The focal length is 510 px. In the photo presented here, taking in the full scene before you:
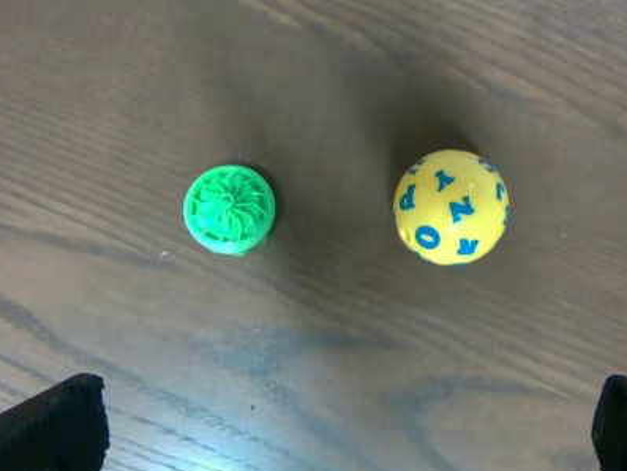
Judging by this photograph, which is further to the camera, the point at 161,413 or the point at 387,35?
the point at 387,35

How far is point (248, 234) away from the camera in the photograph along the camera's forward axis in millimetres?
295

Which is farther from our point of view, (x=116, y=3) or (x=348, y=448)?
(x=116, y=3)

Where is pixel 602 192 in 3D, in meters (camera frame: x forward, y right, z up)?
(0.333, 0.195, 0.029)

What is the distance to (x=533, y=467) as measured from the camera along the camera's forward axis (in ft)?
0.975

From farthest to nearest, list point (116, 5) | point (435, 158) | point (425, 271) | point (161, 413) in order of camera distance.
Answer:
point (116, 5) > point (425, 271) > point (161, 413) > point (435, 158)

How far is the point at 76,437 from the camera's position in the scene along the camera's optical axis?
3.53 inches

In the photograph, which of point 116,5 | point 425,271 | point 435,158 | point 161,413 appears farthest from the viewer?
point 116,5

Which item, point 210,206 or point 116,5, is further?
point 116,5

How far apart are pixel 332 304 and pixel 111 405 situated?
0.137 m

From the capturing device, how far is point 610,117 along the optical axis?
13.54 inches

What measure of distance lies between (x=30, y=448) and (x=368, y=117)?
293 mm

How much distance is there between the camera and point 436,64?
348mm

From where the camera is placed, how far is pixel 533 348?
12.23 inches

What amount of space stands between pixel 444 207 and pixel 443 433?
13.6 cm

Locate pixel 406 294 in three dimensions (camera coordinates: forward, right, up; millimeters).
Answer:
(315, 58, -36)

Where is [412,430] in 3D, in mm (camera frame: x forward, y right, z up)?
(299, 59, -114)

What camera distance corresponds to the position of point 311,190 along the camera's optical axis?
0.326 metres

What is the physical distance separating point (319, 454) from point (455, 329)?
10.8 centimetres

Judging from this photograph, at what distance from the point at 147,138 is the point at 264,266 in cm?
11.1

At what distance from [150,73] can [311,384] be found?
8.80 inches

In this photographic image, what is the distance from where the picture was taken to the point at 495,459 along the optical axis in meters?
0.298

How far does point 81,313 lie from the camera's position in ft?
1.008
